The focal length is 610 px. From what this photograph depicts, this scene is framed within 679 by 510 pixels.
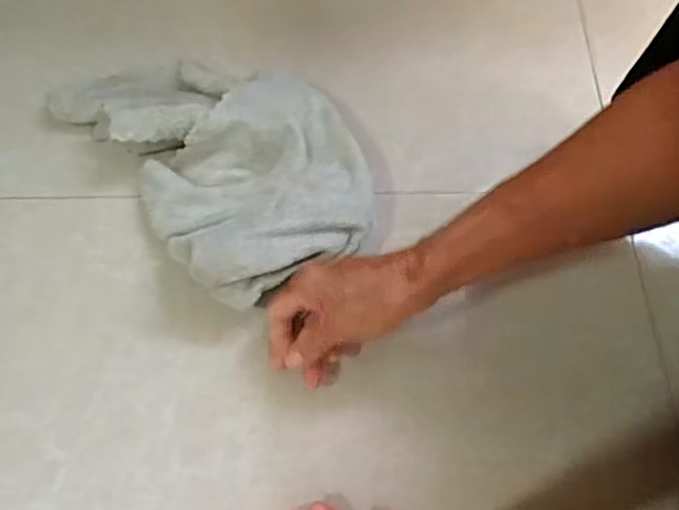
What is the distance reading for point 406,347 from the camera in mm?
474

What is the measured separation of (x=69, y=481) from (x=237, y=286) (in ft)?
0.594

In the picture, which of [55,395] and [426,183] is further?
[426,183]

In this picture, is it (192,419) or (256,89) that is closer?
(192,419)

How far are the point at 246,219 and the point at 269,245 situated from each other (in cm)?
2.8

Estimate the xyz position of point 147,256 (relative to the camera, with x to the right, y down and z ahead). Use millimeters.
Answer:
(-154, 1, 492)

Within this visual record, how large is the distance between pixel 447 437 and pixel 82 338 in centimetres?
28.7

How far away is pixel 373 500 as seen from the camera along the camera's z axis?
0.435 meters

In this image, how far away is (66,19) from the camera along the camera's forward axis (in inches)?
21.59

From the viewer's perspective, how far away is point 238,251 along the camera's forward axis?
0.428 m

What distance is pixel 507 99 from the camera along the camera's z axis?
563 millimetres

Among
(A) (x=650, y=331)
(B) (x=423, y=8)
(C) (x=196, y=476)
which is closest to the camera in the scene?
(C) (x=196, y=476)

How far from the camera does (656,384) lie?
47.2cm

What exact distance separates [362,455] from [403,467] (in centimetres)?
3.1

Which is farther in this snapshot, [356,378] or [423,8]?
[423,8]

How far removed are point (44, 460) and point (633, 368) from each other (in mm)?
445

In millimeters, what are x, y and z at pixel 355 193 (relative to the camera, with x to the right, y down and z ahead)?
(12, -48, 483)

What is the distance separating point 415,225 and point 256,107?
16.4 cm

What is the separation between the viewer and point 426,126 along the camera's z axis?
550 mm

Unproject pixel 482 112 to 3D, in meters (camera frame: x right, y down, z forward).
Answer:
(0.130, -0.130, 0.558)

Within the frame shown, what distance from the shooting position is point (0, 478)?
1.418ft

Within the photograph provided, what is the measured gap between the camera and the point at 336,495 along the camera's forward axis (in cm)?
43.5

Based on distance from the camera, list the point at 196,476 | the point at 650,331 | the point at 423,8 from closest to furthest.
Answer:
the point at 196,476 → the point at 650,331 → the point at 423,8
